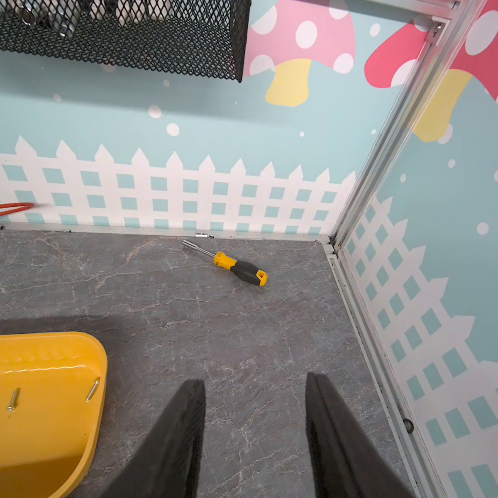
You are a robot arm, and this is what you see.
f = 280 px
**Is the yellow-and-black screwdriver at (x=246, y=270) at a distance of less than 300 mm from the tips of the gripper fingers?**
no

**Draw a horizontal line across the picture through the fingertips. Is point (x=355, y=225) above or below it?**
above

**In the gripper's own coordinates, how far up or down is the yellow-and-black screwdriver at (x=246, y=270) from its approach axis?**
196 mm down

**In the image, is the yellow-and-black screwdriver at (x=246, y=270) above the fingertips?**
yes

